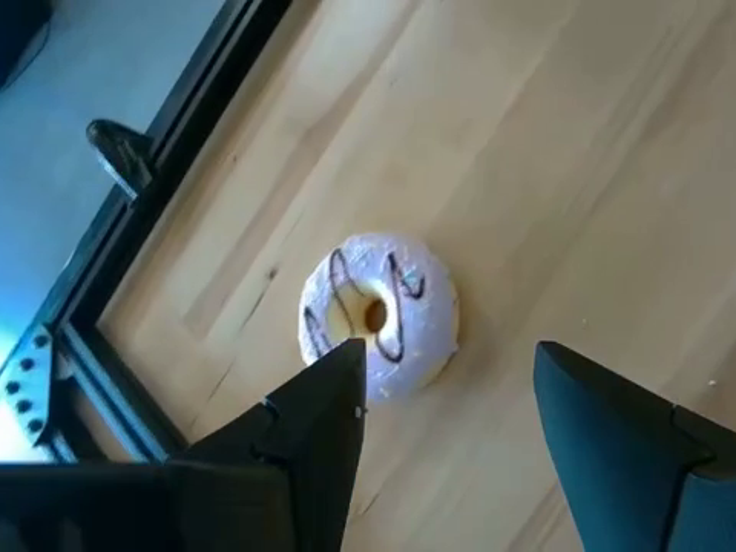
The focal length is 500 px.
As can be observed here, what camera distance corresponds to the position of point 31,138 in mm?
1989

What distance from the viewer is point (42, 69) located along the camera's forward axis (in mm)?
2037

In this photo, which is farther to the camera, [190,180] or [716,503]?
[190,180]

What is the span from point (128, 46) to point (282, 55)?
70.13 inches

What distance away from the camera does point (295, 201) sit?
315 mm

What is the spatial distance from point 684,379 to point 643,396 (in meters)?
0.151

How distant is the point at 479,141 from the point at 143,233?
0.804 feet

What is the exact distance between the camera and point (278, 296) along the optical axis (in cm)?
30.7

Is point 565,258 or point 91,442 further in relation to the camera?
point 91,442

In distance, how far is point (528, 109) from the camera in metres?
0.252

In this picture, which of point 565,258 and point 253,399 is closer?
point 565,258

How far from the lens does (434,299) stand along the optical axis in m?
0.230

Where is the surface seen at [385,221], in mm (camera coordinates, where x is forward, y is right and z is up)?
(281, 10, 31)

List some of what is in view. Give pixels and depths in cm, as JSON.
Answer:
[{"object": "pink chocolate-drizzled donut", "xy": [377, 313], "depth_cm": 25.3}]

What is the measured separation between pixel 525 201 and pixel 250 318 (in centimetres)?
17.8

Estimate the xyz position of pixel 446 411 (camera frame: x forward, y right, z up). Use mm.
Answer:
(243, 39, -67)

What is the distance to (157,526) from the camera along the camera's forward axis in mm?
37

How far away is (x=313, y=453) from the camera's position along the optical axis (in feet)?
0.217
